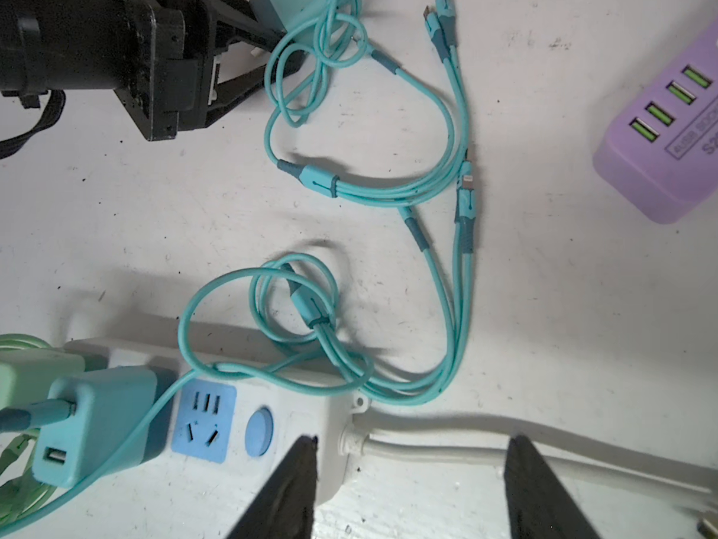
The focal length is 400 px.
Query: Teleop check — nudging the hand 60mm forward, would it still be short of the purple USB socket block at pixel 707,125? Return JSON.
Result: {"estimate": true}
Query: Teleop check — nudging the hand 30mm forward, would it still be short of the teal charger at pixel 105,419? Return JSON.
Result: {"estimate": true}
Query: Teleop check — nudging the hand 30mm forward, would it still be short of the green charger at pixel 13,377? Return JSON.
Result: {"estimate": true}
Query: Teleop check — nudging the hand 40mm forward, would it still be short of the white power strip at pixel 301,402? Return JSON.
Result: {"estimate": true}
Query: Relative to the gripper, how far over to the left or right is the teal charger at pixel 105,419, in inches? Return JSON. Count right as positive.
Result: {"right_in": -5.2}
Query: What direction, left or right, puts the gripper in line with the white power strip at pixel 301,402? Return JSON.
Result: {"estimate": "left"}
